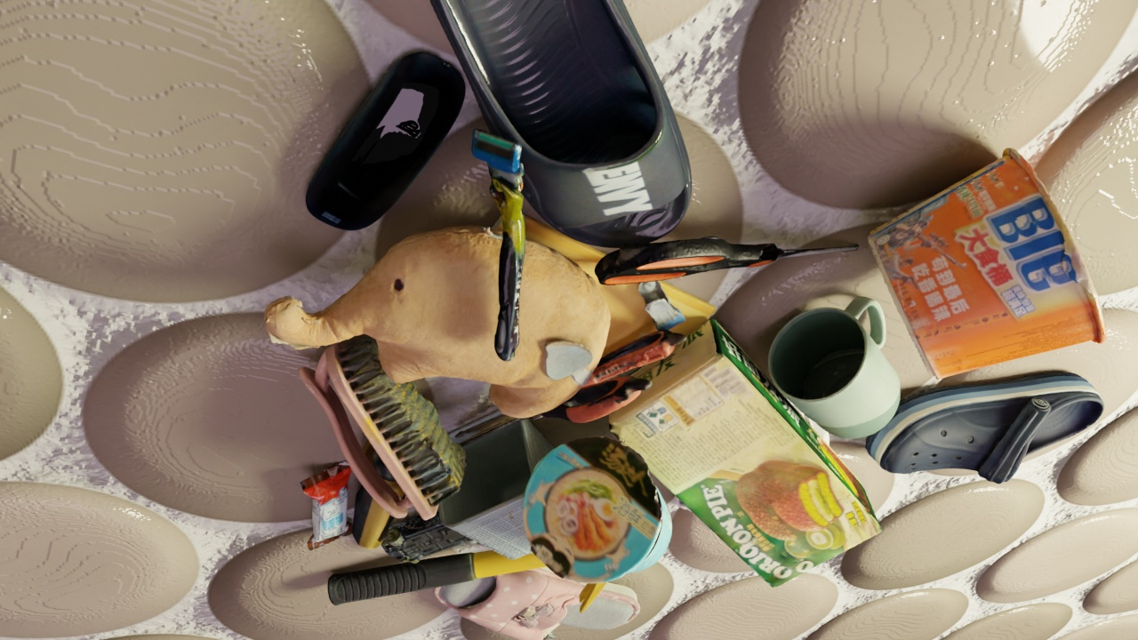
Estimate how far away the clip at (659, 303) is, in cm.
62.9
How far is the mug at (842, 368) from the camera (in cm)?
69.3
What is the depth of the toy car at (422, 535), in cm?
79.6
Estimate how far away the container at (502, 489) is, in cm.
72.2
